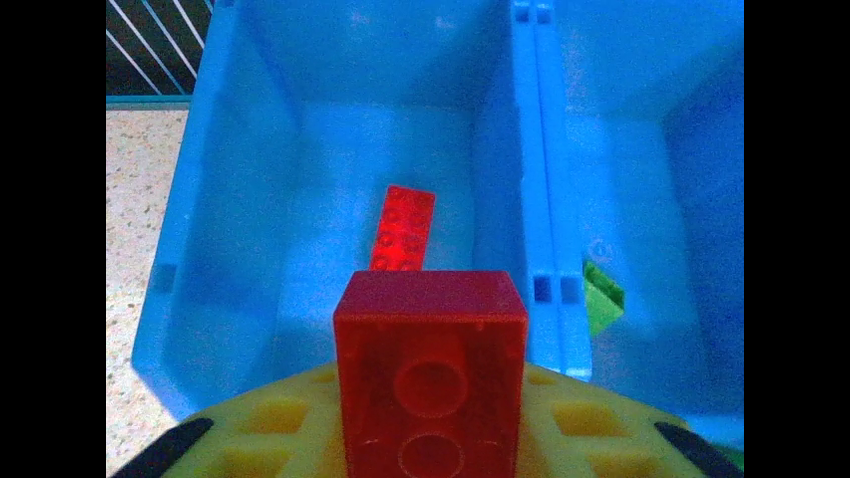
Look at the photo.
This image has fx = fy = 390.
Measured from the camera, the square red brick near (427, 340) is 59mm away.
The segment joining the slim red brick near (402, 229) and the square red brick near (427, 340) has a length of 182mm.
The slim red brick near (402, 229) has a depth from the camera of 239mm.
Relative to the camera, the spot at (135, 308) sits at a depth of 245mm.
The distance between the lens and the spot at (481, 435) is 64mm.
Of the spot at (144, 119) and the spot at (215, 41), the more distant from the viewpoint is the spot at (144, 119).
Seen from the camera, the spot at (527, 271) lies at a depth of 150mm.
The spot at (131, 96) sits 302mm from the camera.
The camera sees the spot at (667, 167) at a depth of 291mm.
